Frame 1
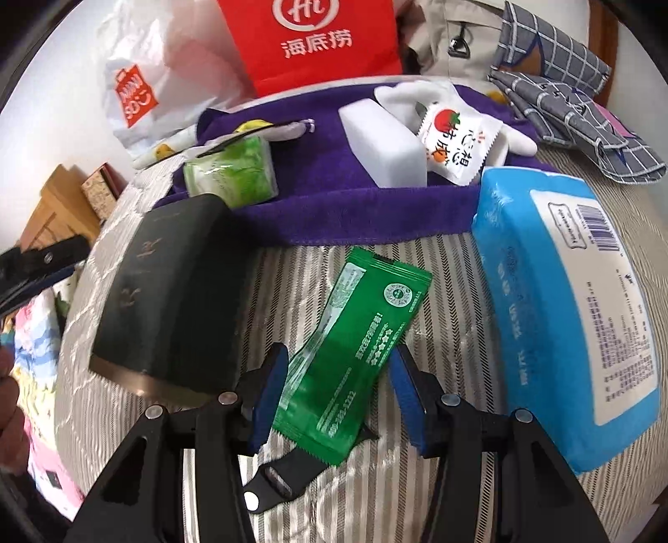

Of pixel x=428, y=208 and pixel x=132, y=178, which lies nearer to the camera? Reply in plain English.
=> Pixel x=428, y=208 is closer.
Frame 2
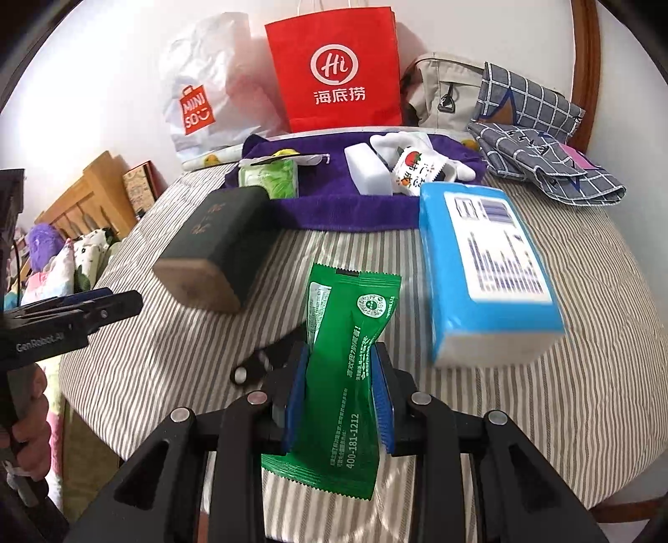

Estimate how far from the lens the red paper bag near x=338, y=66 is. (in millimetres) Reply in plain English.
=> The depth is 339 mm.
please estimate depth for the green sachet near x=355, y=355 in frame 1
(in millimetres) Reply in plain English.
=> The depth is 136 mm.
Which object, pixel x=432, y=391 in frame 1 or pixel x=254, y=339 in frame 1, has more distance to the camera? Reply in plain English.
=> Pixel x=254, y=339 in frame 1 is the more distant one.
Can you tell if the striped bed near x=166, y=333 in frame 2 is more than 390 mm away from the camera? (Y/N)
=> N
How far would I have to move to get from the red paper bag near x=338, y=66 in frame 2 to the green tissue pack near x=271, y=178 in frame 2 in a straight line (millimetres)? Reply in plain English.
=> They're about 277 mm apart.
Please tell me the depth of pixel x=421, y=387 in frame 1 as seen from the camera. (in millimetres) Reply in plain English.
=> Looks like 82 mm.
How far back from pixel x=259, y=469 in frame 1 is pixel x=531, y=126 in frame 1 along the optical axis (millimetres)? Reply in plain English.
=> Roughly 38 mm farther from the camera.
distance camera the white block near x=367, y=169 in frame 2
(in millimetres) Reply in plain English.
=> Estimated at 251 mm.
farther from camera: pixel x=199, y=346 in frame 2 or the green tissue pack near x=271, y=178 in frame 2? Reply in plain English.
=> It would be the green tissue pack near x=271, y=178 in frame 2.
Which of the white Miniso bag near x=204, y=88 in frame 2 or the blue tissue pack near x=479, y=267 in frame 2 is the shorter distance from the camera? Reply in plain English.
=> The blue tissue pack is nearer the lens.
